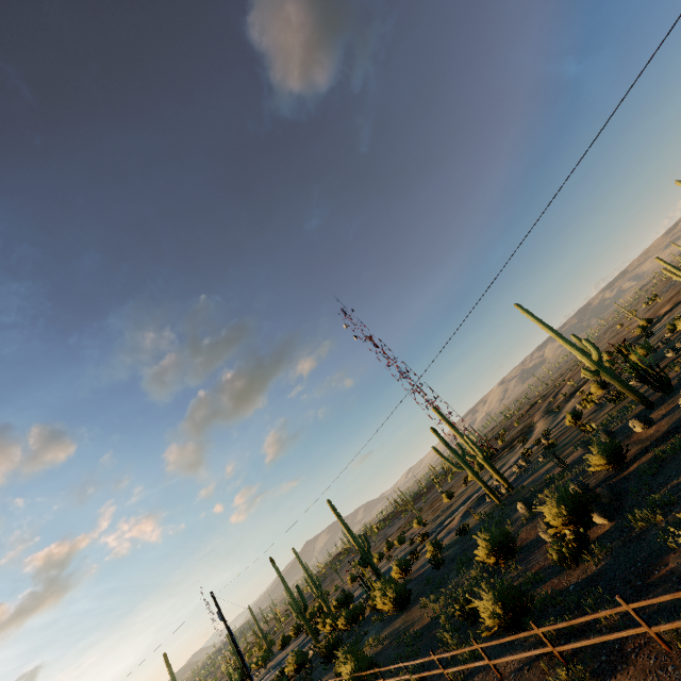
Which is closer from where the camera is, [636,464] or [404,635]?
[636,464]

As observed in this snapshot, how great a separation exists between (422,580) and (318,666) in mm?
11076

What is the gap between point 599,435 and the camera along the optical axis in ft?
74.0

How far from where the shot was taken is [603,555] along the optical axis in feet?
37.0

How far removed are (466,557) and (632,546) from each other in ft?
48.5

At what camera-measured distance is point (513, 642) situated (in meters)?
10.8

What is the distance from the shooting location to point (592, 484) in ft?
59.1

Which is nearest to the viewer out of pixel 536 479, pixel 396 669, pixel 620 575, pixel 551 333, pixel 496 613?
pixel 620 575

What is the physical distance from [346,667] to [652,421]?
68.2 feet

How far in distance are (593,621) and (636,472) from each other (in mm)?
9408

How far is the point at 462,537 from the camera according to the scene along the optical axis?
2886cm

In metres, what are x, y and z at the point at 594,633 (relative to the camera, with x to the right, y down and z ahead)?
(6.29, 7.26, 8.44)

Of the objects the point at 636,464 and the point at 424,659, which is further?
the point at 636,464

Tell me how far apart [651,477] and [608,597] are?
24.8ft

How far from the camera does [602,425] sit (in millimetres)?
26219

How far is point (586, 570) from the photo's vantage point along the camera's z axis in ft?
37.2

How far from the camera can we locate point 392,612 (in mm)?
24641

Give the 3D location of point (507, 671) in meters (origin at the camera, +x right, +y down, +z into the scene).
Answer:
(4.73, 9.41, 9.66)

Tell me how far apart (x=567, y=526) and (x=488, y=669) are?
7.51 m

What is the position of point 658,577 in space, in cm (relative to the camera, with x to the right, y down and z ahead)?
(794, 592, 851)

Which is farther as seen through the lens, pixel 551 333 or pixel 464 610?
pixel 551 333

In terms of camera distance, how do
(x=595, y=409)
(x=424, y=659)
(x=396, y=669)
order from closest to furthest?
1. (x=424, y=659)
2. (x=396, y=669)
3. (x=595, y=409)

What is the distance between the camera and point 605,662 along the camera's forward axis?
7.39 meters
